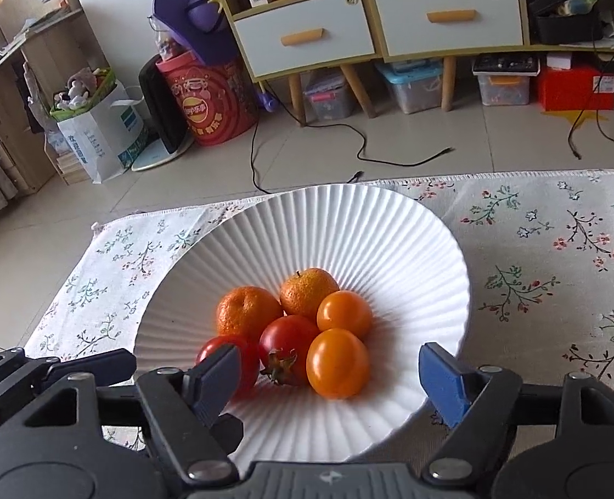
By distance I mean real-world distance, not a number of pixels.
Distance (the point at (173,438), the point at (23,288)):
57 in
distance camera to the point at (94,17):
52 in
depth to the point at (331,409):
8 in
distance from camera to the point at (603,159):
29 in
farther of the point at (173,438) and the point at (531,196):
the point at (531,196)
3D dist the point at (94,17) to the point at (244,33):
34 in
